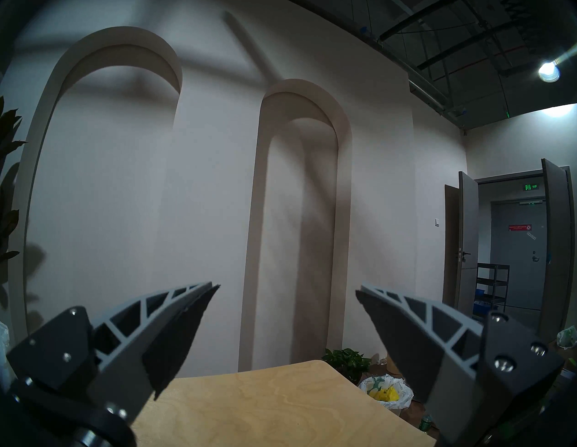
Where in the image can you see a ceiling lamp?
(549, 70)

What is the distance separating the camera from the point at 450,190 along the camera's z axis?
2.988m

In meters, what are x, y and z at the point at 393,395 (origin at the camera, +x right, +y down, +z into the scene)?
(0.540, 0.881, 1.001)

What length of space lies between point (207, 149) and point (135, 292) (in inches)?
36.71

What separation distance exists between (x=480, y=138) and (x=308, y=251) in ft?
12.178

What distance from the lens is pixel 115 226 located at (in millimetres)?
1160

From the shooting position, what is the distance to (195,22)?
3.996 feet

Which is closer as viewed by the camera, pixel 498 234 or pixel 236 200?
pixel 236 200

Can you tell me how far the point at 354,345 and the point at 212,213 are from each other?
145.7cm

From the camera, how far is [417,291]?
247.5 centimetres

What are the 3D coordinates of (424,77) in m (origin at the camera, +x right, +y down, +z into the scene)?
(1.754, -1.885, 2.521)

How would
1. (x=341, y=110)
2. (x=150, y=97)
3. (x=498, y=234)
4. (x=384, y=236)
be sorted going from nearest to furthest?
(x=150, y=97)
(x=341, y=110)
(x=384, y=236)
(x=498, y=234)

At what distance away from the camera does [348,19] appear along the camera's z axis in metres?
1.873

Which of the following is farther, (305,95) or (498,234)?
(498,234)

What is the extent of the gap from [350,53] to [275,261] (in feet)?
6.539

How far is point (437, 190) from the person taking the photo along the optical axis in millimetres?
2793

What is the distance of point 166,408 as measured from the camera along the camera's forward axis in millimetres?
240

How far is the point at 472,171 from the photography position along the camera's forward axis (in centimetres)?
329.9
